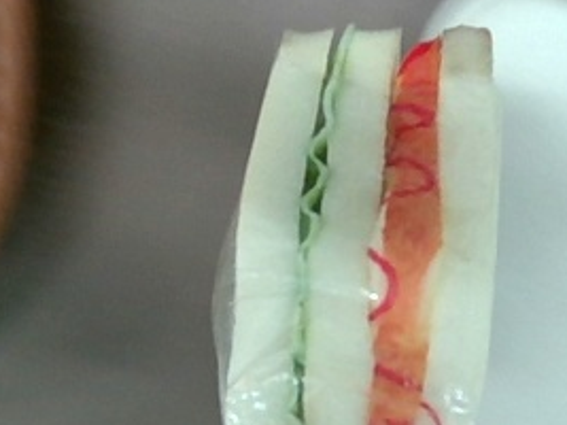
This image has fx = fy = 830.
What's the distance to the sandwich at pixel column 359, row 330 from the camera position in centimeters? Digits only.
13.9
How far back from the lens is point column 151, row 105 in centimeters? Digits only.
31.5
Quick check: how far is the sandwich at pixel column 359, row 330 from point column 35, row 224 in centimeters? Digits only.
22.5
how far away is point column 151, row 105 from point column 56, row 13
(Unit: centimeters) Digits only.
4.4
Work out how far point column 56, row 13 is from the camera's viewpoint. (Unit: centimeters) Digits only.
31.0
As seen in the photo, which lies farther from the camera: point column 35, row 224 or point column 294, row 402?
point column 35, row 224
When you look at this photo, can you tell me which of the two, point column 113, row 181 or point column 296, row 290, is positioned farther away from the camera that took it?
point column 113, row 181
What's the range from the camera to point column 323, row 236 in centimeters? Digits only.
15.1
